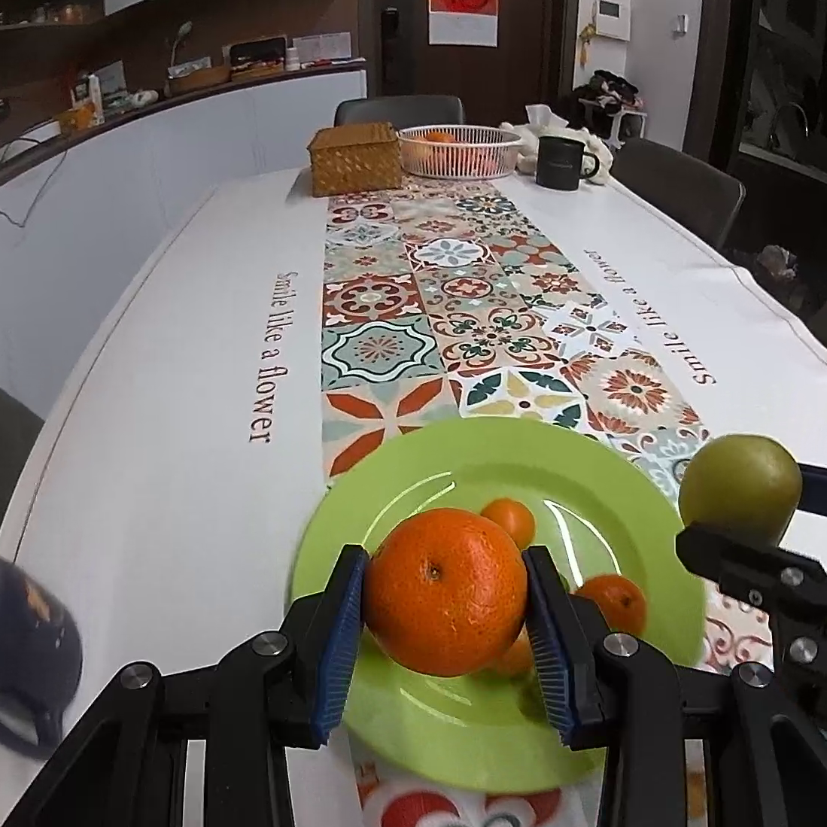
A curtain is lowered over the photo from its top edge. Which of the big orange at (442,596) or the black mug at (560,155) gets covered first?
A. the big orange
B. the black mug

B

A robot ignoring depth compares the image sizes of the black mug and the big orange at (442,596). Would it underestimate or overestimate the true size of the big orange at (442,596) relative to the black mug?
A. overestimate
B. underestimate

A

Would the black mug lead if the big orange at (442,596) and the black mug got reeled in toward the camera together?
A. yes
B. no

B

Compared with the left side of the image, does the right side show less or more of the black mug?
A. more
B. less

A

